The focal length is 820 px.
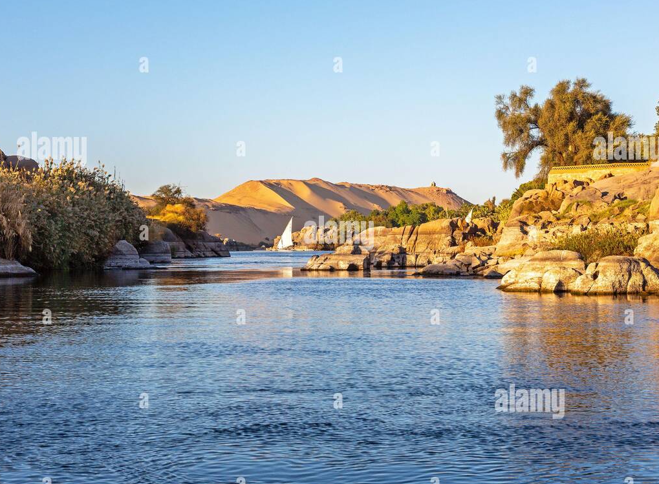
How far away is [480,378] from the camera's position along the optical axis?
14.5 m

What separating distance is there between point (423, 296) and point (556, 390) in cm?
2475

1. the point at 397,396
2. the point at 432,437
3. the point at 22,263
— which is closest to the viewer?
the point at 432,437

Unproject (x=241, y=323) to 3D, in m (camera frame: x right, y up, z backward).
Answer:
(-2.70, -2.50, -25.02)

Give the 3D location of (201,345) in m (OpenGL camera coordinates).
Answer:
(-3.06, -2.48, -19.51)

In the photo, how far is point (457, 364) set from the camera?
16334mm

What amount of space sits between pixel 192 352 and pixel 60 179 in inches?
2428

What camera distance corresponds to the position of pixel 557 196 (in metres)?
70.9

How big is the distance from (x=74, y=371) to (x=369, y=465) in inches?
330

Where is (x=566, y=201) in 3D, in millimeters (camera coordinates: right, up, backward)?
(18848, 3179, -64707)

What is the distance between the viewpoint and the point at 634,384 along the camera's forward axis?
537 inches

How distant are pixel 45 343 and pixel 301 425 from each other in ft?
36.0

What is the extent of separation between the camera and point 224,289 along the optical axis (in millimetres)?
44297

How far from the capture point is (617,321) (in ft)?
79.2

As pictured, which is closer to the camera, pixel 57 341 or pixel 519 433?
pixel 519 433

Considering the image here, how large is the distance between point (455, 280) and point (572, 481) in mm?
45376

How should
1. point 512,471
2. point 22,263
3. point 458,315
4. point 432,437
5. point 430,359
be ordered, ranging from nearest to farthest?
point 512,471
point 432,437
point 430,359
point 458,315
point 22,263

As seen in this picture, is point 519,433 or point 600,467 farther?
point 519,433

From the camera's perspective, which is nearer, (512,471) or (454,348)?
(512,471)

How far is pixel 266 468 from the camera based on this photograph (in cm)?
855

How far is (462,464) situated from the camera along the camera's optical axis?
28.5ft

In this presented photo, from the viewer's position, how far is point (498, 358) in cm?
1704

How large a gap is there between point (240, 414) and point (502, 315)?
1694 cm
